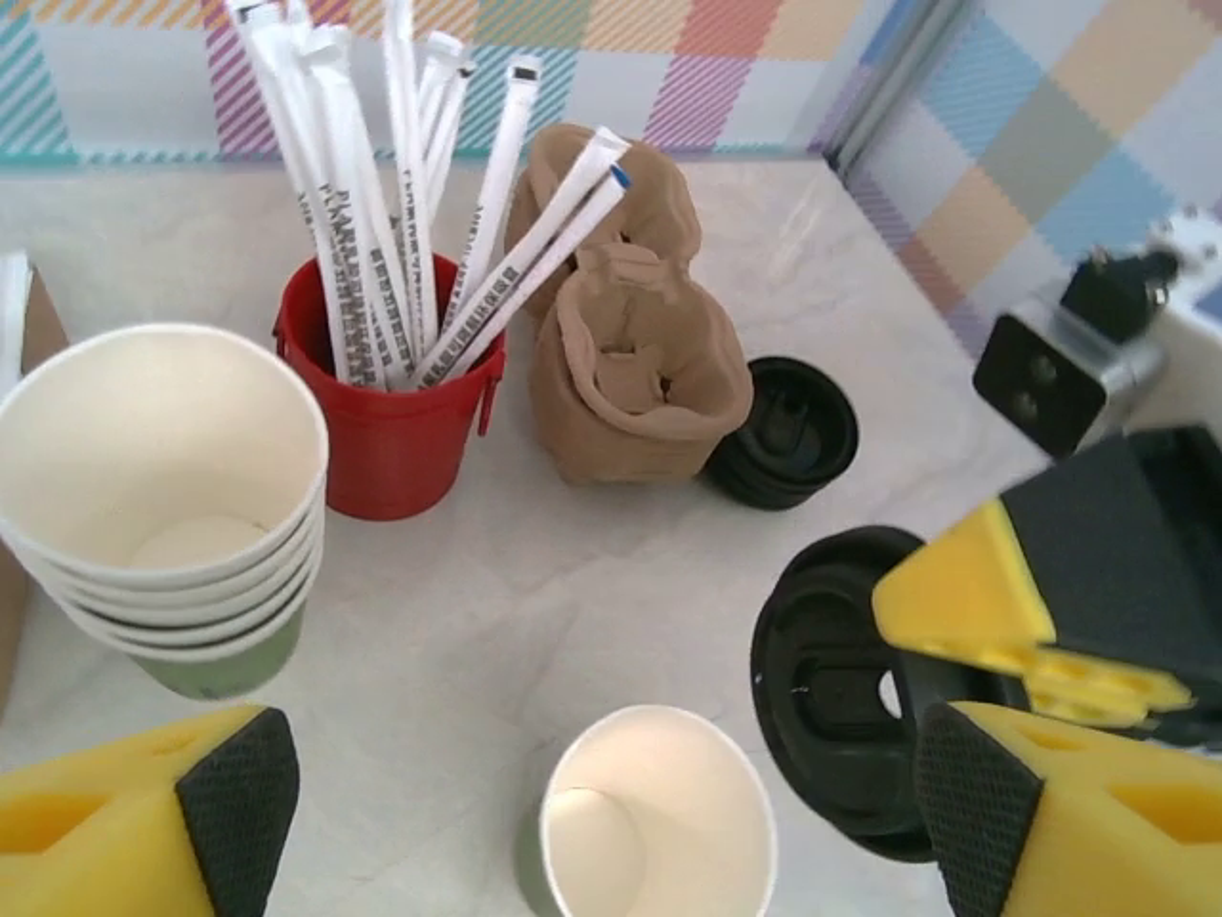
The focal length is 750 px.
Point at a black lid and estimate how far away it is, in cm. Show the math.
Pixel: (795, 444)
Opposite edges: (761, 507), (818, 371)
Size in pixels = √((818 - 761)² + (507 - 371)²) = 147 px
Actual size ≈ 9.4 cm
Depth = focal length × actual size / size in pixels = 750 × 9.4 / 147 = 48.0 cm
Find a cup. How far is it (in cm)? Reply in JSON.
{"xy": [163, 459], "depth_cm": 25.8}
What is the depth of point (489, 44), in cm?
54.5
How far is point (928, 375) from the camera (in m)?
0.624
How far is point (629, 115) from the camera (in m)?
0.653
